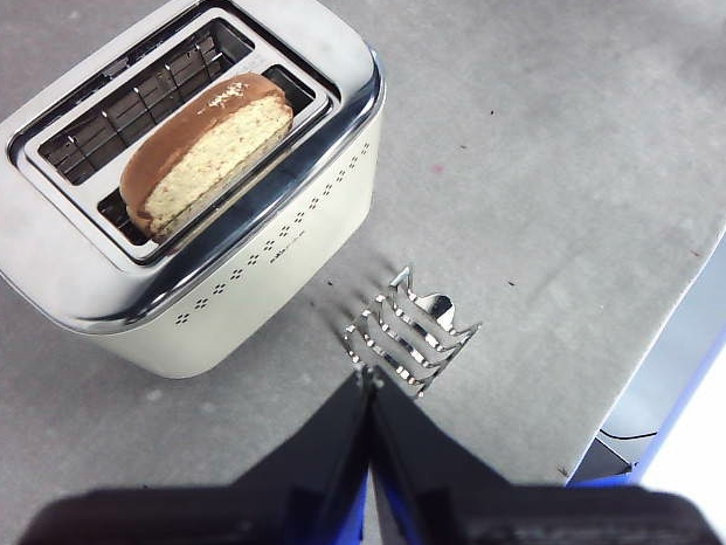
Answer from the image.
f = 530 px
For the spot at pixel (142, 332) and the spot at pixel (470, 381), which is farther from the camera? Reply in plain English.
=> The spot at pixel (470, 381) is further.
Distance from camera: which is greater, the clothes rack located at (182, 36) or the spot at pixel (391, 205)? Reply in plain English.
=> I can't answer that: there isn't a clothes rack in the photo.
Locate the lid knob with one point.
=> No lid knob in view, so I can't say.
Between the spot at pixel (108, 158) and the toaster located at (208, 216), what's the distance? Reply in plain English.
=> Roughly 102 millimetres.
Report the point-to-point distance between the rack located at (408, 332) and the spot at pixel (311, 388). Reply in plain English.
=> Roughly 97 millimetres in a straight line.
